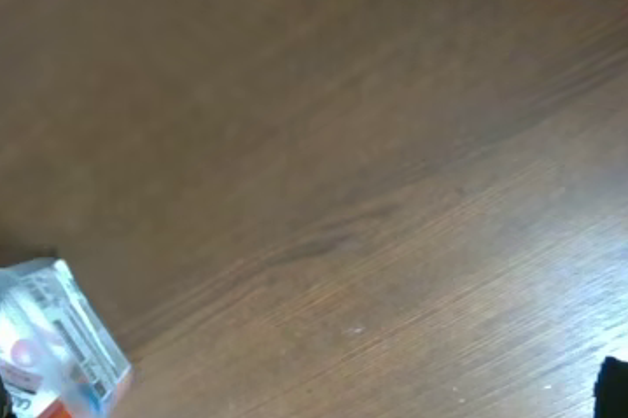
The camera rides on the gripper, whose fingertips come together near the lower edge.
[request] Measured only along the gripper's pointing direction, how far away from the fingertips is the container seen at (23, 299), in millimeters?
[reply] 195 millimeters
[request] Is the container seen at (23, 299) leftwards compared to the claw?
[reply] Yes
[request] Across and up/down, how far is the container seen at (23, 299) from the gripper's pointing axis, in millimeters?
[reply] 147 millimeters left, 119 millimeters down
